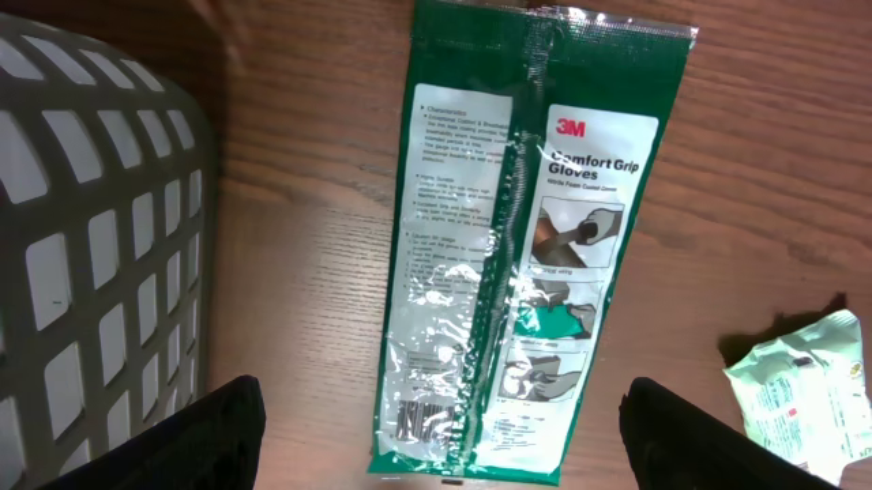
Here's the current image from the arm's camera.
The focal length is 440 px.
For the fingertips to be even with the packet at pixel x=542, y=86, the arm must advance 16.8 centimetres.
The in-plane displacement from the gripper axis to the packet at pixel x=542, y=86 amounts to 5.4 centimetres to the right and 4.6 centimetres up.
